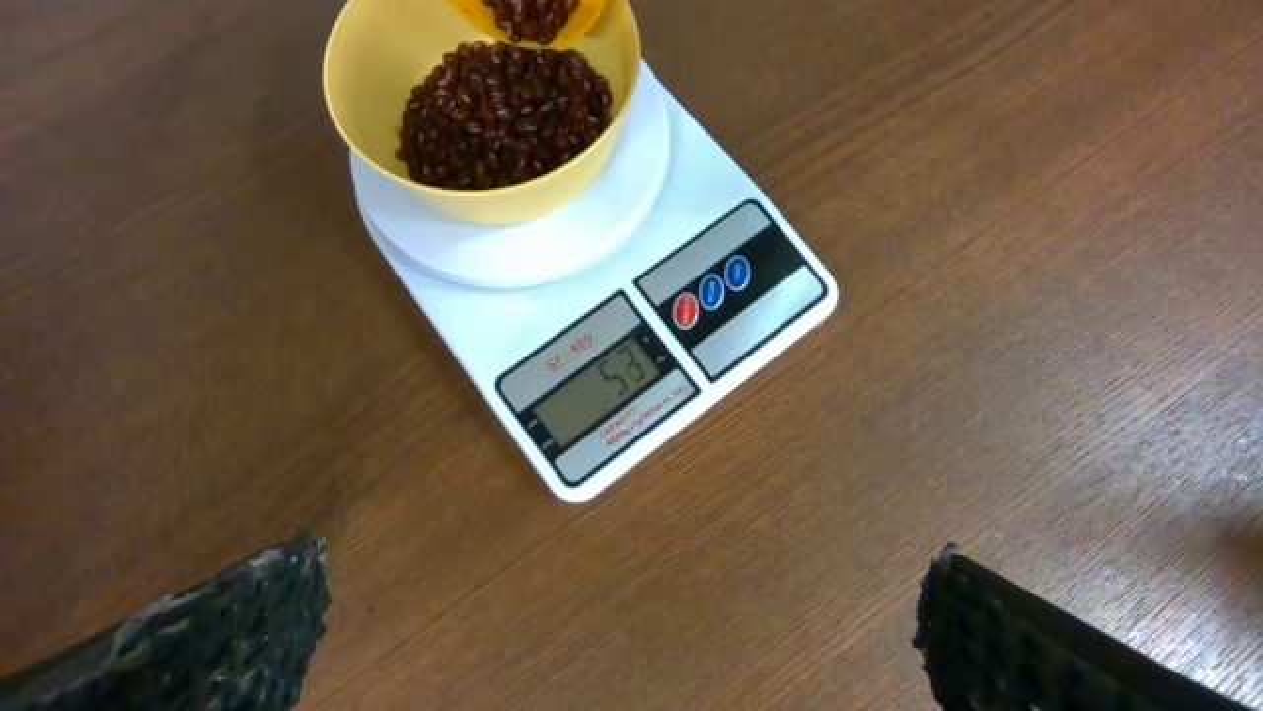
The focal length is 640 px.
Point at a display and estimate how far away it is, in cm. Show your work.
Location: (620, 374)
Edges: (547, 427), (646, 355)
Size in the image = √((646 - 547)² + (427 - 355)²) = 122 px
Physical size ≈ 5.1 cm
Depth = focal length × physical size / size in the image = 640 × 5.1 / 122 = 26.8 cm
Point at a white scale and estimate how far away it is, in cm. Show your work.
Location: (612, 309)
Edges: (449, 345), (716, 145)
Size in the image = √((716 - 449)² + (345 - 145)²) = 334 px
Physical size ≈ 15.1 cm
Depth = focal length × physical size / size in the image = 640 × 15.1 / 334 = 28.9 cm
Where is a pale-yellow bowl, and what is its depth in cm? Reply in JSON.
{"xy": [391, 36], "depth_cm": 26.6}
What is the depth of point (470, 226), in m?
0.269
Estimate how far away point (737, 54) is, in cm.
33.8
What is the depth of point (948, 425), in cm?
28.0
